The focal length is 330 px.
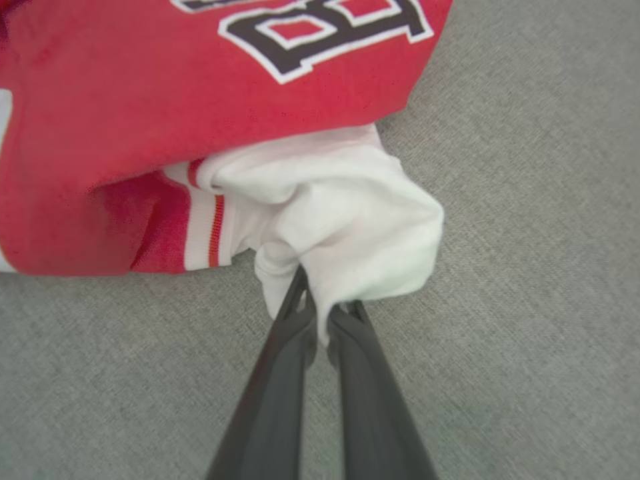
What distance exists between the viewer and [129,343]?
129mm

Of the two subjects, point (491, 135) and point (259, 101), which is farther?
point (491, 135)

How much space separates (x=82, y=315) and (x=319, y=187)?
11.5 centimetres

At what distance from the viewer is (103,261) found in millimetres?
105

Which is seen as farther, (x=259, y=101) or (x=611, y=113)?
(x=611, y=113)

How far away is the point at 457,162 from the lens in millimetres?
144

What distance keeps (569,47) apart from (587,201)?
8.1cm

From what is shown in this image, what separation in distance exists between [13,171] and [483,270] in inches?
6.55

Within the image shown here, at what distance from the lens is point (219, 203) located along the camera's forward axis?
117mm

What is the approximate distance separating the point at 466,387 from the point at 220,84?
0.139 m

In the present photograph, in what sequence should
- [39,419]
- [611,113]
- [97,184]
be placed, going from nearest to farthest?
[97,184] → [39,419] → [611,113]

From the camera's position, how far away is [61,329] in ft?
0.426

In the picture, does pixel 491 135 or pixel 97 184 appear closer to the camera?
pixel 97 184

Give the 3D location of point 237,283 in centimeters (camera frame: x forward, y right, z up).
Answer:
(13.2, -3.4, -1.8)

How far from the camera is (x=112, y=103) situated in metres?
0.087

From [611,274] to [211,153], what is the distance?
0.171 meters

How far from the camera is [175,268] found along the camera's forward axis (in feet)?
0.402

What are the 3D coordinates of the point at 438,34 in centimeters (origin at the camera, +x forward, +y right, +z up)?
(12.3, 4.5, 7.8)

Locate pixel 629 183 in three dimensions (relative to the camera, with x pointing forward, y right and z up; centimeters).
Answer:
(15.2, 14.4, 2.7)

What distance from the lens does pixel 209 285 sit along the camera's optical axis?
13.2 centimetres

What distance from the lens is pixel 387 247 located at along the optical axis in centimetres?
8.9

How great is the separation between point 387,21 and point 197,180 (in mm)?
80

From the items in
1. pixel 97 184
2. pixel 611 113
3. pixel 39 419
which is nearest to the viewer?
pixel 97 184
